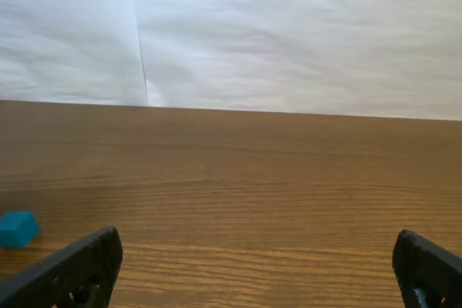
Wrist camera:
depth at the blue cube at x=14, y=228 = 289 mm
TCP lateral offset to the blue cube at x=14, y=228 = 253 mm left
